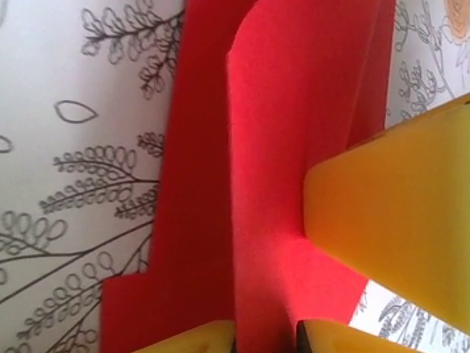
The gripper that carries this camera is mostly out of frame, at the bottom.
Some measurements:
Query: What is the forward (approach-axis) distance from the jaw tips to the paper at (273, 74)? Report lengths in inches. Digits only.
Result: 1.0
